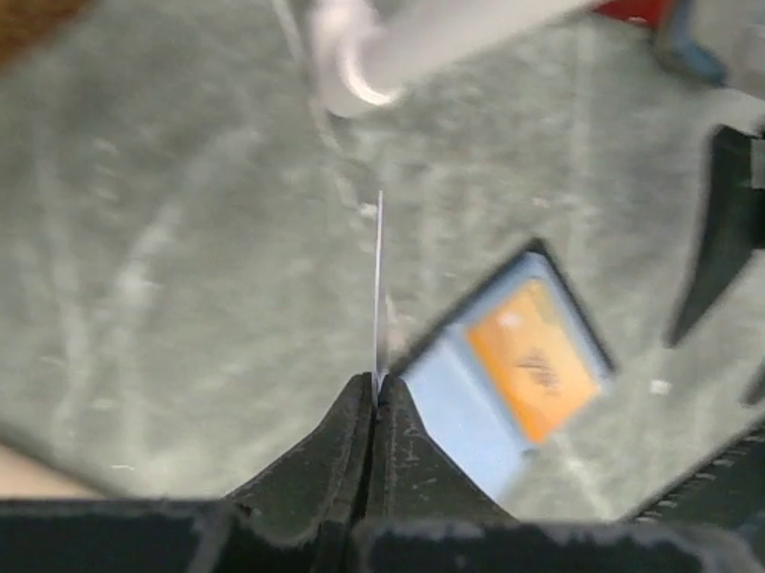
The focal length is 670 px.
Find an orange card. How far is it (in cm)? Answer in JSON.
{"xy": [533, 364], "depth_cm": 38.0}
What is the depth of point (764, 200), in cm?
33.1
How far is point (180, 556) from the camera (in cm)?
3.3
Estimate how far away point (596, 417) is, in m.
0.431
